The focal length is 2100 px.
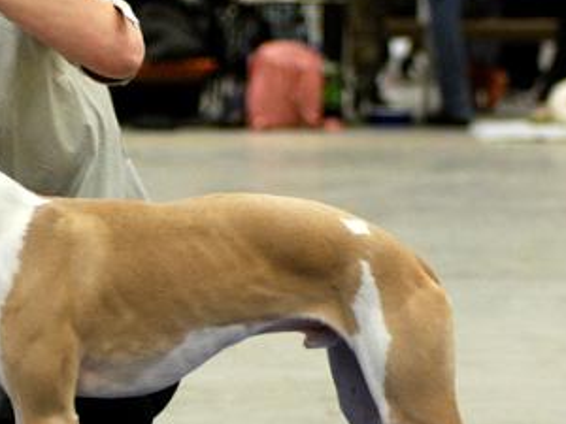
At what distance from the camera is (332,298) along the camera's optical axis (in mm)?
3013

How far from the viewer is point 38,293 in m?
2.89

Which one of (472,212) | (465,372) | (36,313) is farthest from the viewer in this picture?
(472,212)

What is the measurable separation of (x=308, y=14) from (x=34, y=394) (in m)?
8.81

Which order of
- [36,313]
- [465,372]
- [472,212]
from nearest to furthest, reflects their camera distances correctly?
1. [36,313]
2. [465,372]
3. [472,212]

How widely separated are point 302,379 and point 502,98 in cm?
896

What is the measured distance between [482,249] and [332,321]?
171 inches

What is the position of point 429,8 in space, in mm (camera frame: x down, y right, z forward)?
(-1095, 784, 11408)

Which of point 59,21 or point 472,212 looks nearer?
point 59,21

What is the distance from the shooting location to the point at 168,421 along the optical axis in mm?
4812

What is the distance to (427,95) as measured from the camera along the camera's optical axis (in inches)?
481

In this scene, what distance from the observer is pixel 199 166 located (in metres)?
9.46

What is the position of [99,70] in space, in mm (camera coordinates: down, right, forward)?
(-210, -273, 3114)

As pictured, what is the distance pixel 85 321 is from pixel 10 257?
14 cm

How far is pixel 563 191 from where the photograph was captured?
29.7 feet

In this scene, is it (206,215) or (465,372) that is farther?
(465,372)

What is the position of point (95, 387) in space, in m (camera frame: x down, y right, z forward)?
(0.25, -0.27, 3.00)

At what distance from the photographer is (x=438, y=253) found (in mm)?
7203

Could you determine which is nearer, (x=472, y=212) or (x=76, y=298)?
(x=76, y=298)

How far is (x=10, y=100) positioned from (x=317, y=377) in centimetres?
219

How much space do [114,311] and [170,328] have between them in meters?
0.09

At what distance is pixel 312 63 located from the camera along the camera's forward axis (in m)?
11.6

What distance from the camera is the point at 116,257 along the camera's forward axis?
9.73ft
